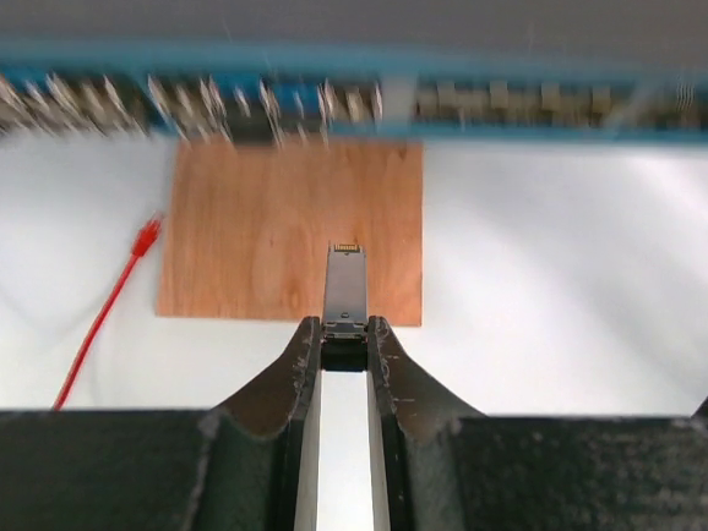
- depth at the spot at (336,268): 0.152 m
- additional distance the spot at (697,142) beyond the spot at (690,10): 0.044 m
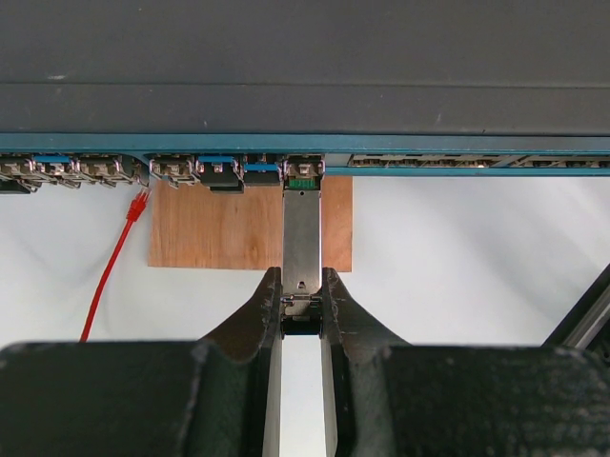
- depth at the spot at (273,283): 0.123 m
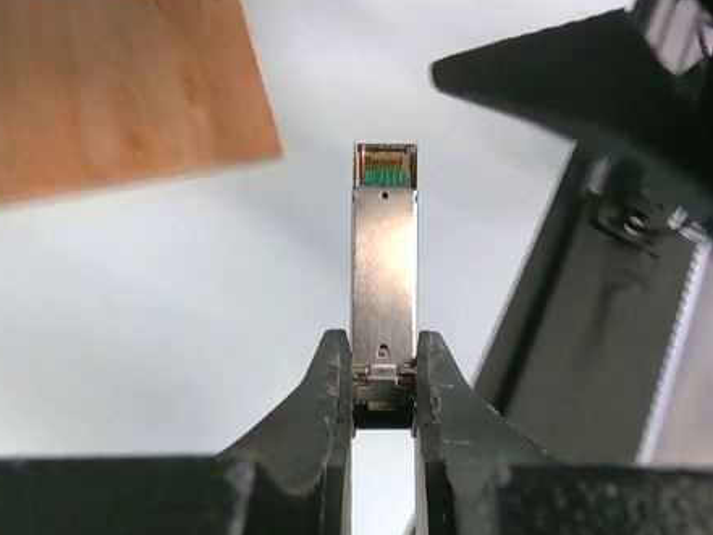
- depth at the spot at (569,230): 0.546 m
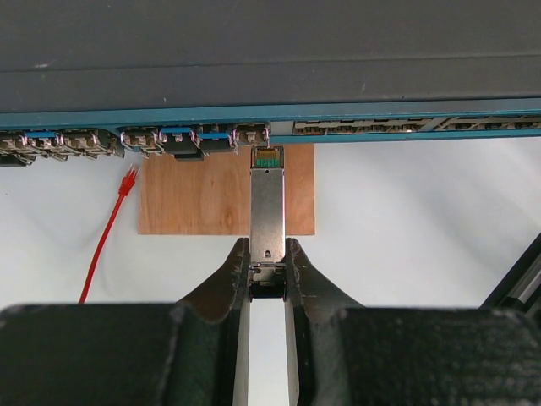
- depth at the spot at (272,262): 0.129 m
